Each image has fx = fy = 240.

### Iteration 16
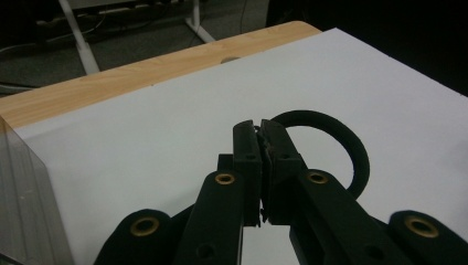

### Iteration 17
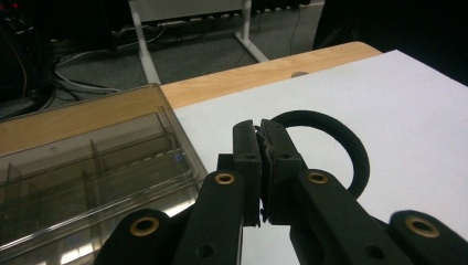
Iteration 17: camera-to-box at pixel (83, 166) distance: 10.0 in.
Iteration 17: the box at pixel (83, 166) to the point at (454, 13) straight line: 46.3 in.
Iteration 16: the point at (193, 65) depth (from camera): 16.3 in.
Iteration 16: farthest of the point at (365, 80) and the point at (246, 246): The point at (365, 80).
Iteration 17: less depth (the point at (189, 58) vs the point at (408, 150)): The point at (408, 150).
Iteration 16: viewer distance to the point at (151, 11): 75.9 in.
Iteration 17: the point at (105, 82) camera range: 58.8 in.
